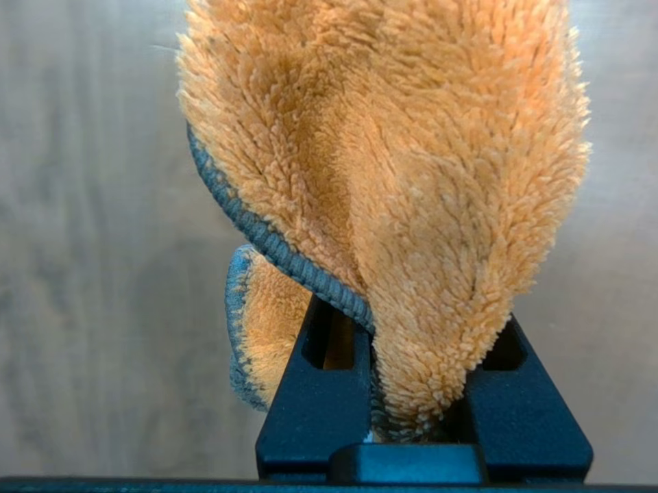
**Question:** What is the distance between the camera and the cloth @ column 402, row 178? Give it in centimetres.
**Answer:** Approx. 6.8cm

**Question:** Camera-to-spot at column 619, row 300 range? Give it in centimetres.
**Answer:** Approx. 27.4cm

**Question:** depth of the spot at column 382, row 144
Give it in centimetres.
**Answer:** Approx. 6.9cm

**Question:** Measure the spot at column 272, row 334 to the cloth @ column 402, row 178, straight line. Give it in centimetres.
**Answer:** Approx. 5.6cm

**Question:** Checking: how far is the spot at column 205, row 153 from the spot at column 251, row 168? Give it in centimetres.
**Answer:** Approx. 0.8cm

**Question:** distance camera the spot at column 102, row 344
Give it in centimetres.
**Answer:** Approx. 33.9cm

